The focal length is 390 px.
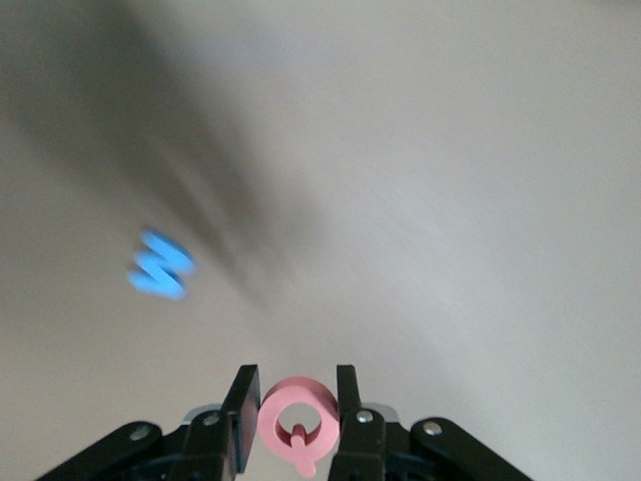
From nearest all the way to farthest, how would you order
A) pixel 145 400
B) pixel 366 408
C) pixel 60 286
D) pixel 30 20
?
pixel 366 408
pixel 30 20
pixel 60 286
pixel 145 400

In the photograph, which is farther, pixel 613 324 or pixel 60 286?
pixel 613 324

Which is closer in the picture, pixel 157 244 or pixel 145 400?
pixel 157 244

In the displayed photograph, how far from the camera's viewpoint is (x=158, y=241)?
0.244 meters

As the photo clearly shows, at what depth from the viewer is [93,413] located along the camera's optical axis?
0.919 feet

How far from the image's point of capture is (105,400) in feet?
0.912

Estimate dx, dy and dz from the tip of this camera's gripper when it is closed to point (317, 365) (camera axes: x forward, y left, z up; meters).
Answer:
(0.113, -0.007, -0.028)

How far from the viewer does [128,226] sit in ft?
0.807

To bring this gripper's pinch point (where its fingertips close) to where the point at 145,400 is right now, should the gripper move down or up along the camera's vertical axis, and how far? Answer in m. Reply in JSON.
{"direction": "down", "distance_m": 0.055}

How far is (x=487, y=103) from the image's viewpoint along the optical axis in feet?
0.780

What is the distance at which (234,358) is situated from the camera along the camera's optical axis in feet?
0.895

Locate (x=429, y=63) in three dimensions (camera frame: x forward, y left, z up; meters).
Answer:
(0.231, -0.064, 0.107)

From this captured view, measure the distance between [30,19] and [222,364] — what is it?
23.8 centimetres

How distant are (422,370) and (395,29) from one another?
0.746 ft

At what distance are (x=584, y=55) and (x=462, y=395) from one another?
0.792 feet

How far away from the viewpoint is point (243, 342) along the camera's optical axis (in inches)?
10.64

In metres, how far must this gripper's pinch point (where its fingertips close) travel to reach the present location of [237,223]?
0.120

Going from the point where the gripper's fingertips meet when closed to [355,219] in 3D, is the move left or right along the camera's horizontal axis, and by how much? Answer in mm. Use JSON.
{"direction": "right", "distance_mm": 32}

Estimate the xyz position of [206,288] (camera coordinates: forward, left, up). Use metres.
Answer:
(0.259, 0.077, -0.031)

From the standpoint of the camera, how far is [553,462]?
309 millimetres

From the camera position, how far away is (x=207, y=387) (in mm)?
278

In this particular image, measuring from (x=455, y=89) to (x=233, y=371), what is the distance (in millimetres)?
238

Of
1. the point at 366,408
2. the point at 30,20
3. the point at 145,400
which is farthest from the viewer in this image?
the point at 145,400

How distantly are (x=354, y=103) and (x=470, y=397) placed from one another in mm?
228

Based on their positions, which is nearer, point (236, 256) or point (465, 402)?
point (236, 256)

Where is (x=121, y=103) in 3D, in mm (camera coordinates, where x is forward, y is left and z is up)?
(228, 119, 82)

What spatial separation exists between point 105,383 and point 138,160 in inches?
6.33
